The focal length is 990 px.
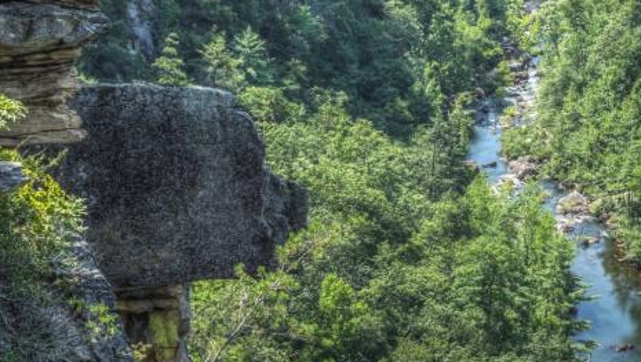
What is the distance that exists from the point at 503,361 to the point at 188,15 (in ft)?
147

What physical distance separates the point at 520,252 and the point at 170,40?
2536cm

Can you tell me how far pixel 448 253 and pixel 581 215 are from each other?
21.2 metres

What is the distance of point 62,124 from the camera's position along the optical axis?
18008mm

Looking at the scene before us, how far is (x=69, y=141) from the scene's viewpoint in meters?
18.2

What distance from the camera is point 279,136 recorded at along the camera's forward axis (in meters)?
58.9

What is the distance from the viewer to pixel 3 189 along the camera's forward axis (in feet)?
42.8

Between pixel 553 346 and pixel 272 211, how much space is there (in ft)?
76.2

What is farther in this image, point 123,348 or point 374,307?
point 374,307

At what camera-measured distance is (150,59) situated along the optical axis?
67.9 m

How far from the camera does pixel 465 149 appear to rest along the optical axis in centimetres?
7351

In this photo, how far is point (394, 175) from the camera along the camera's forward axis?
198ft

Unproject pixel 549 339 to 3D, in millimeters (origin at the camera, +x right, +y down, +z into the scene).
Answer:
(10087, 6988, 43366)

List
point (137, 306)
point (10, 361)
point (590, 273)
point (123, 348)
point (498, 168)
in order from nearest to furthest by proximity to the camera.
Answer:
point (10, 361), point (123, 348), point (137, 306), point (590, 273), point (498, 168)

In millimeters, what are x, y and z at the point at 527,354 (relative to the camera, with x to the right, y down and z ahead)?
(8841, 7428, 42083)

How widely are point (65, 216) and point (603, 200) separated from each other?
5835 cm

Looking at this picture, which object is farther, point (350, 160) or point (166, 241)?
point (350, 160)

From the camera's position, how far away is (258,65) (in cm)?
7387

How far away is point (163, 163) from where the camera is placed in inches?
788

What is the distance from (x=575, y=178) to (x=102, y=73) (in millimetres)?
35844

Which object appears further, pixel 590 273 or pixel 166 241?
pixel 590 273

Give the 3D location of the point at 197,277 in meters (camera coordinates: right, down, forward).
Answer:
(-2.55, 2.01, 20.71)

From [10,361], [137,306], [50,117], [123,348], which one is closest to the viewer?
[10,361]
